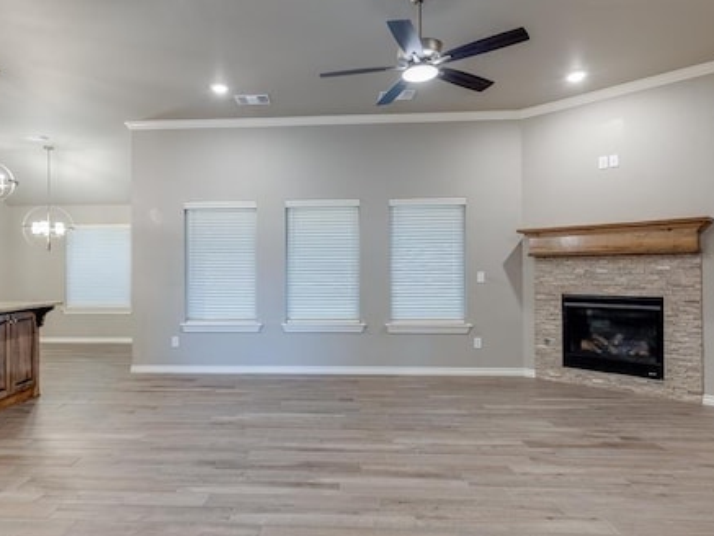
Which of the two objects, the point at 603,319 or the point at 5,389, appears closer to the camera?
the point at 5,389

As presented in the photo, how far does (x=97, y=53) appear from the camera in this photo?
150 inches

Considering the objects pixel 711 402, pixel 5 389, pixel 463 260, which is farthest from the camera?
pixel 463 260

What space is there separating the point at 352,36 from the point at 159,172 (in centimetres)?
311

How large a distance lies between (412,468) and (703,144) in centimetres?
421

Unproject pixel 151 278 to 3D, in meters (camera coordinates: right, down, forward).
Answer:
(-2.59, 0.13, 5.61)

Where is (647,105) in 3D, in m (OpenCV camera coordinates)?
(2.86, -1.64, 5.21)

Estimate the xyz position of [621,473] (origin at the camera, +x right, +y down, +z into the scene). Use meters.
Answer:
(1.61, 1.27, 3.19)

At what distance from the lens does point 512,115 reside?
19.4 ft

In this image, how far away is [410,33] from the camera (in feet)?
9.81

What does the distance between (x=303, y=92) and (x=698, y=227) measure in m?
3.98

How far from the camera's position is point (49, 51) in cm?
372

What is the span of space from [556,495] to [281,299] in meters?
3.70

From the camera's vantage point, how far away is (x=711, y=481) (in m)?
3.14

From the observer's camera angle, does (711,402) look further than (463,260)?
No

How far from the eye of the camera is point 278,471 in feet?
9.70

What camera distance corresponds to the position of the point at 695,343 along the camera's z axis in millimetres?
5002

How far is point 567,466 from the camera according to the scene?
3247 millimetres

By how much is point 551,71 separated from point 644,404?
325cm

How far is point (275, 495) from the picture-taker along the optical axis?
8.63 ft

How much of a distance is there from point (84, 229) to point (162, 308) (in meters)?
3.88

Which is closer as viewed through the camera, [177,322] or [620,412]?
[620,412]

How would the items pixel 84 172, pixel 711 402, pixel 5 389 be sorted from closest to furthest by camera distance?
pixel 5 389 < pixel 711 402 < pixel 84 172
